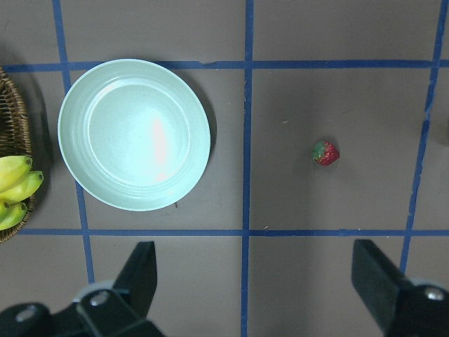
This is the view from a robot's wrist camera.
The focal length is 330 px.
Input: How far is the small red strawberry @ (326, 154) from me, looking through this camera?
Output: About 16.6 in
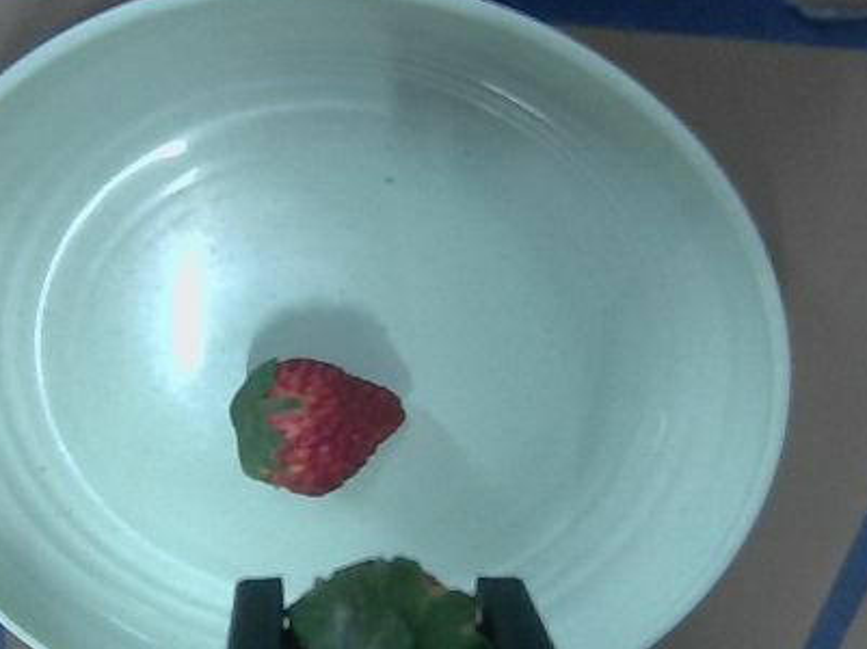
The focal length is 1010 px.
Input: How far is the strawberry @ (310, 420) from me, looking through this camera?
Output: About 8.5 in
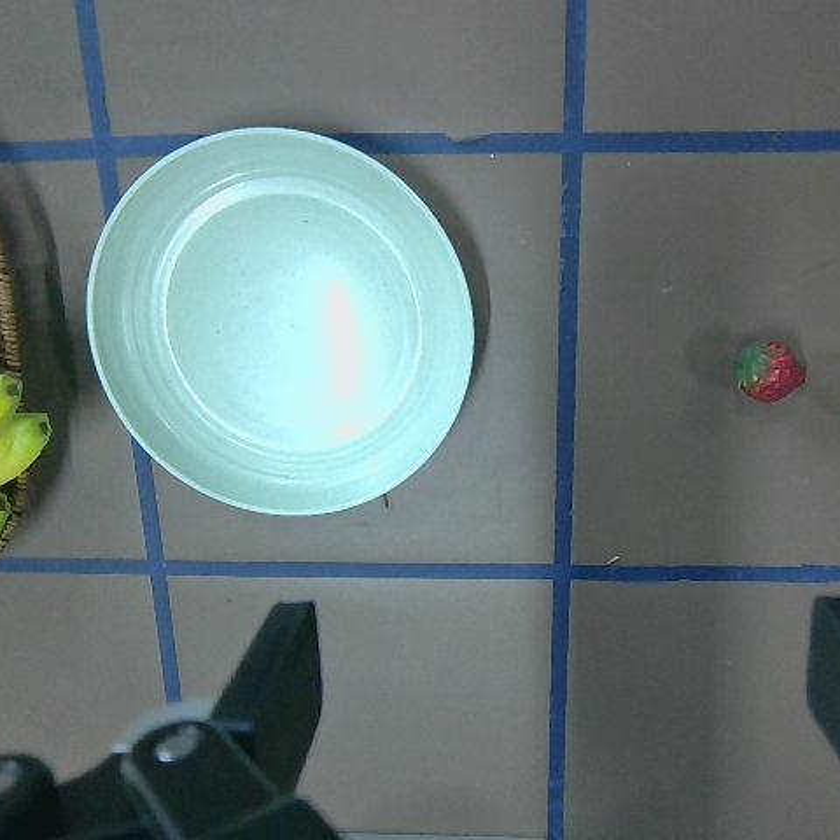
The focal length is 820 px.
Input: How far is the small red strawberry @ (767, 368) from me, looking through this camera?
Output: About 16.1 in
